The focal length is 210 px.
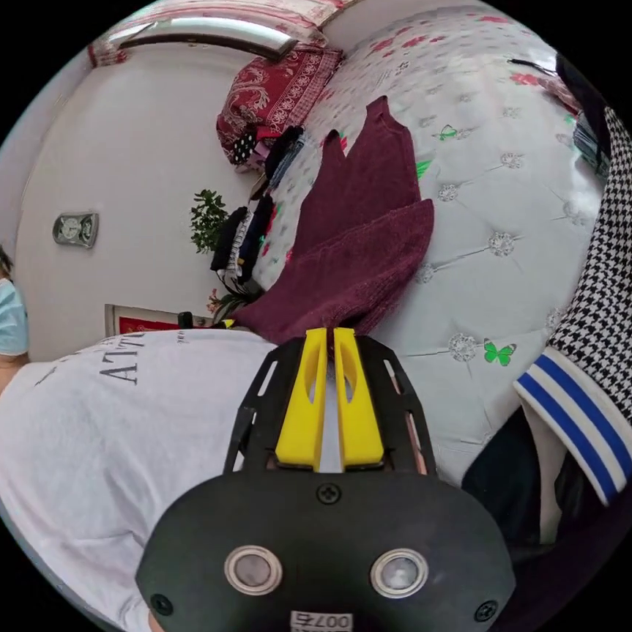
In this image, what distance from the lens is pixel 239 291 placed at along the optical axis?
1.634 m

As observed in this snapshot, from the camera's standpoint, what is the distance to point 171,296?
1.578 m

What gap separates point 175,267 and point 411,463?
198.2cm

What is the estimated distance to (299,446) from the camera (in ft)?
0.192

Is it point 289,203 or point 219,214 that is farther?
point 219,214

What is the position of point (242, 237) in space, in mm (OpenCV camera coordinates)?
(-376, -403, 978)

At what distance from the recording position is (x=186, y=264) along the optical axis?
5.105 feet

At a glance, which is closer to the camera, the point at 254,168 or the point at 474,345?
the point at 474,345

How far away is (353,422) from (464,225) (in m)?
0.296

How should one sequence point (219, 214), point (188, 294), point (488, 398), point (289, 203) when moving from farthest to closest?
point (188, 294)
point (219, 214)
point (289, 203)
point (488, 398)

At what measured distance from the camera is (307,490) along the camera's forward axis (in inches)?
1.61

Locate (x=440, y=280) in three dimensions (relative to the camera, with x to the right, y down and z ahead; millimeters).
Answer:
(168, -51, 248)

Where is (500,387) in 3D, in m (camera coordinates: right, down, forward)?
(0.199, 0.072, 0.158)

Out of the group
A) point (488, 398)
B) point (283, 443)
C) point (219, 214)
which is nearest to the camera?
point (283, 443)

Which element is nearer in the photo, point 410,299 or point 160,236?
point 410,299

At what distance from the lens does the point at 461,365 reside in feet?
0.667

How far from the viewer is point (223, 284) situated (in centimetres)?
163.7

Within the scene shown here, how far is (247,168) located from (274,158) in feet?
2.010

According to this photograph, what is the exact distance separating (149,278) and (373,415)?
2048 millimetres

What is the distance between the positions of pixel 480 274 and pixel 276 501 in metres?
0.285

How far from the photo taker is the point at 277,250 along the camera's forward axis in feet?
2.697

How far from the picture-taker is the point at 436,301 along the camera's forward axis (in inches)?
9.75

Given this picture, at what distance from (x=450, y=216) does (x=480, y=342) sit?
182 mm
